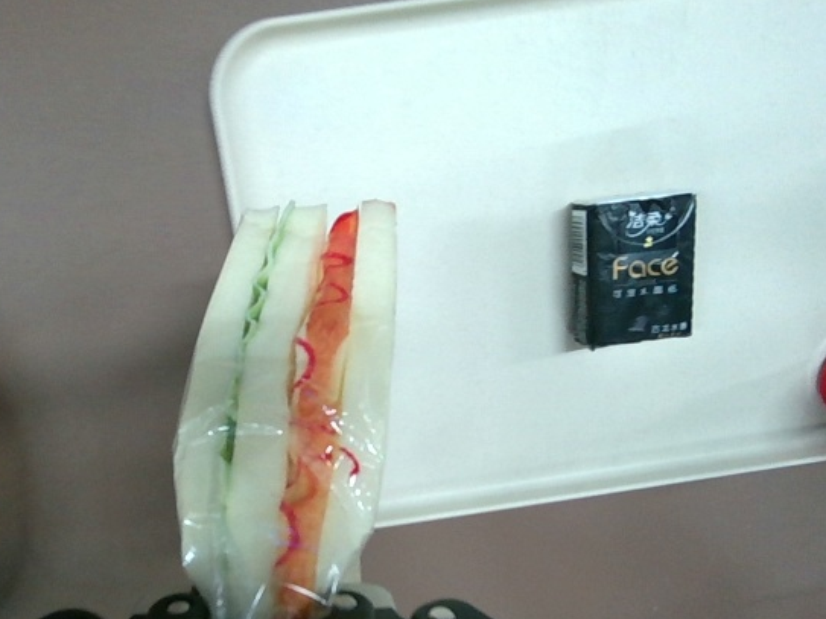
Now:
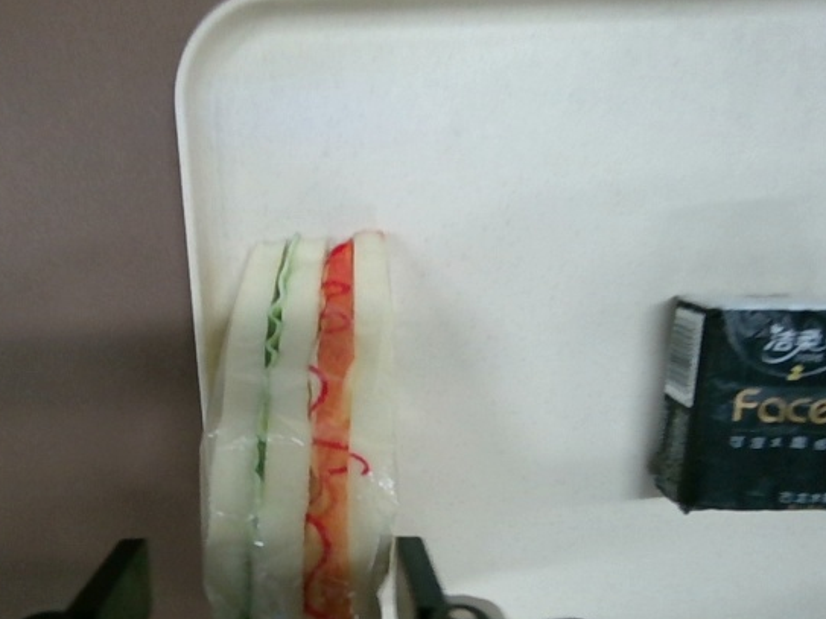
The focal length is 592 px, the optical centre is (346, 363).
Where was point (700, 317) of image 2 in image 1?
[584, 212]
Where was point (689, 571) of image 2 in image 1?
[608, 400]
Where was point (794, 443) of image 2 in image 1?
[655, 290]
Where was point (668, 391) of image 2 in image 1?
[574, 270]
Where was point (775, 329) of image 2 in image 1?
[631, 213]
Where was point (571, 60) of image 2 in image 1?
[478, 46]
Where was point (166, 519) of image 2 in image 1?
hidden
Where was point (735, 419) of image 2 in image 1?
[614, 278]
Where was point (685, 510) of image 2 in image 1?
[592, 348]
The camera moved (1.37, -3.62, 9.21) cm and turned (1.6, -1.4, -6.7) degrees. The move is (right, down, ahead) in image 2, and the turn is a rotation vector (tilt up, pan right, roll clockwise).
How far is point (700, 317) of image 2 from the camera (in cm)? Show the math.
Same point in image 1: (584, 212)
Lens distortion: small
Without the rotation = (584, 212) rotated by (-1.6, 1.4, 6.7) degrees = (615, 258)
Shift in x = 615 - 700 = -85 px
Pixels from centre = 615 - 346 = 269 px
Depth = (focal length × move right - pixels from centre × move ahead) / shift = (592 × 1.37 - 269 × 9.21) / (-85) = (811.04 - 2477.49) / (-85) = -1666.45 / (-85) = 19.6 cm
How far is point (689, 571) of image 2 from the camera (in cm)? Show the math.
Same point in image 1: (608, 400)
Lens distortion: small
Without the rotation = (608, 400) rotated by (-1.6, 1.4, 6.7) degrees = (619, 449)
Shift in y = 449 - 571 = -122 px
Pixels from centre = 449 - 363 = 86 px
Depth = (focal length × move down - pixels from centre × move ahead) / shift = (592 × (-3.62) - 86 × 9.21) / (-122) = (-2143.04 - 792.06) / (-122) = -2935.1 / (-122) = 24.1 cm
